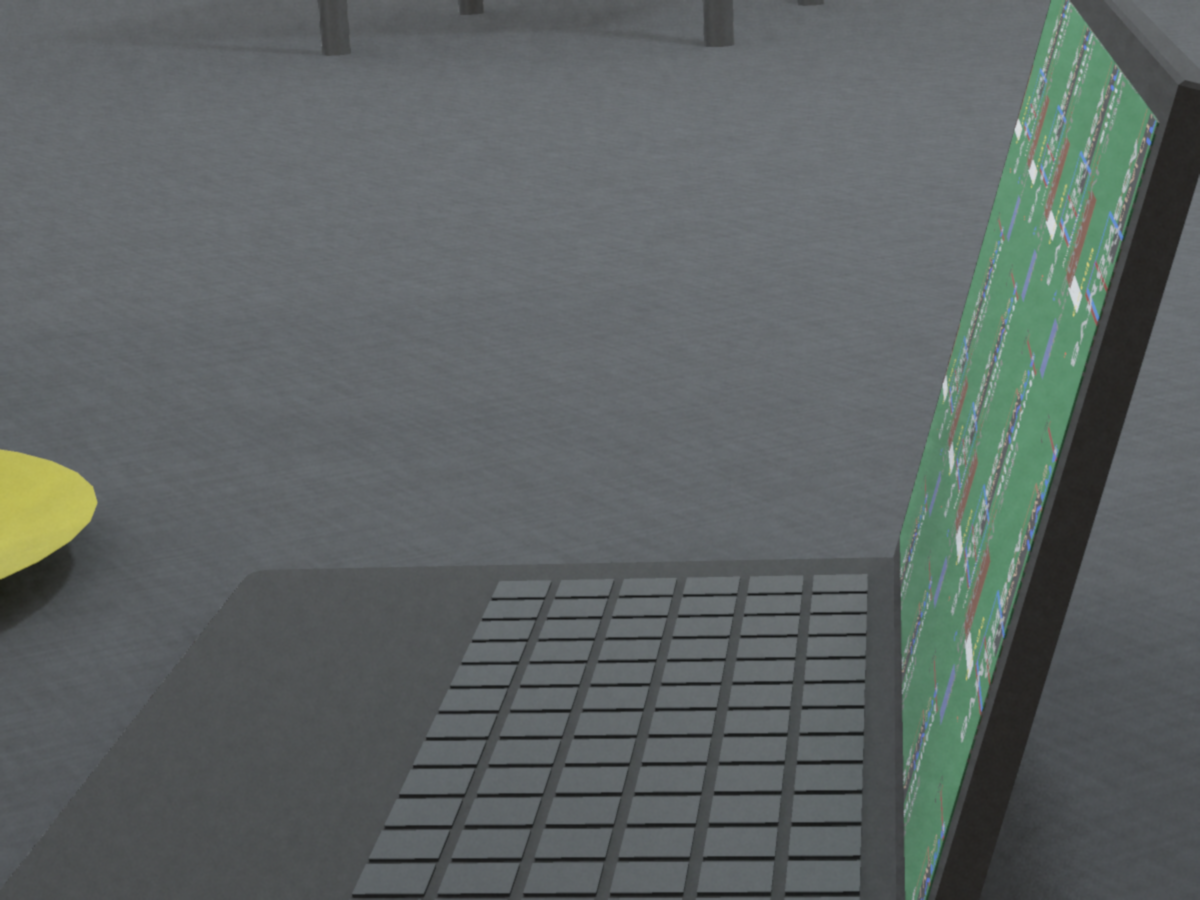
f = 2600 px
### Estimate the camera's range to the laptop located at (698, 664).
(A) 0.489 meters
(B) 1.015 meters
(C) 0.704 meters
C

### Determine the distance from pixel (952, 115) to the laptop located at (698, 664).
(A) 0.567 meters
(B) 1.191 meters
B

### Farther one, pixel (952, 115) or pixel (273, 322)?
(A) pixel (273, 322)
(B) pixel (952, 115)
B

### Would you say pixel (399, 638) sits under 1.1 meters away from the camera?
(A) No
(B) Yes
B

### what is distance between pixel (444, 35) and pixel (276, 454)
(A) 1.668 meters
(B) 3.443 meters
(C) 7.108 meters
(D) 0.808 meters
A

